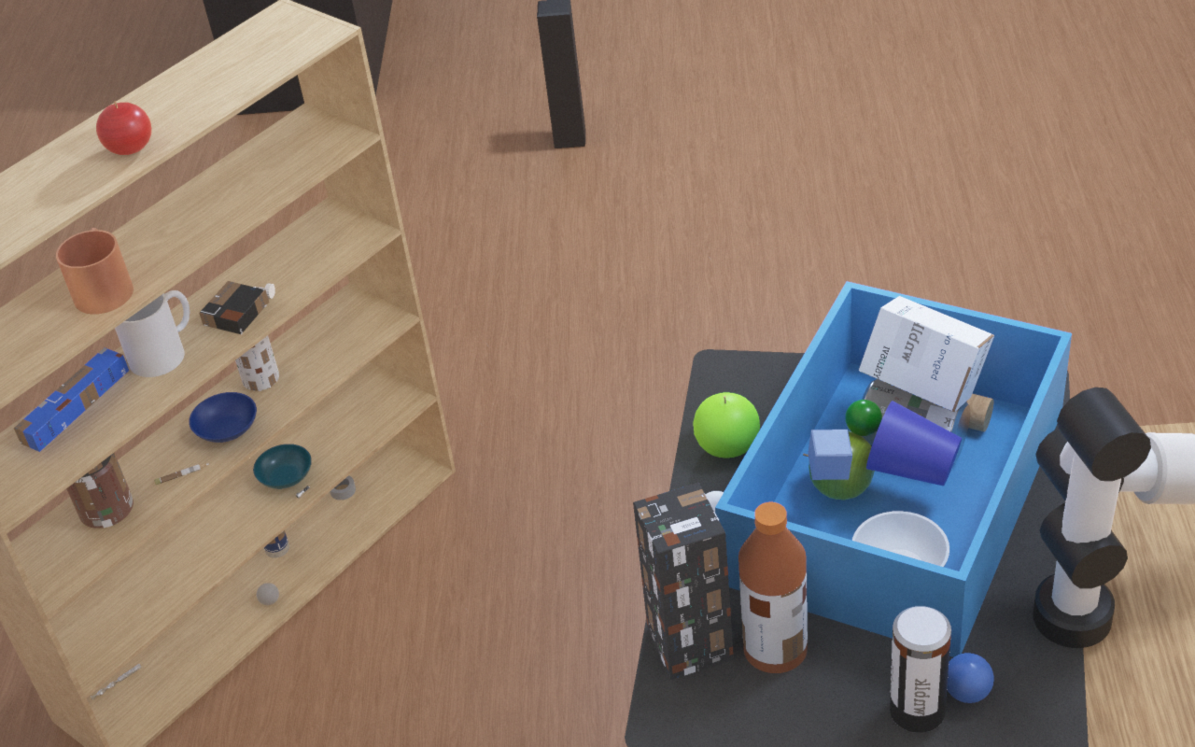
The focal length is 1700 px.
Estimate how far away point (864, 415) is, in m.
1.829
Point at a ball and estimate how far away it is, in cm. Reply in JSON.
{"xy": [864, 417], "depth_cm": 182.9}
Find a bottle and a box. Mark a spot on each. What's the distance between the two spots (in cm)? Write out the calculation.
Bottle: pixel (773, 593), depth: about 163.0 cm
Box: pixel (684, 579), depth: about 162.6 cm
Offset across the image: about 8.6 cm
Depth offset = 163.0 - 162.6 = 0.4 cm
Distance = sqrt(offset across the image^2 + depth offset^2) = sqrt(8.6^2 + 0.4^2) = 8.6 cm
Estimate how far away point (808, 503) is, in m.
1.875
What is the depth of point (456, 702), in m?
2.861
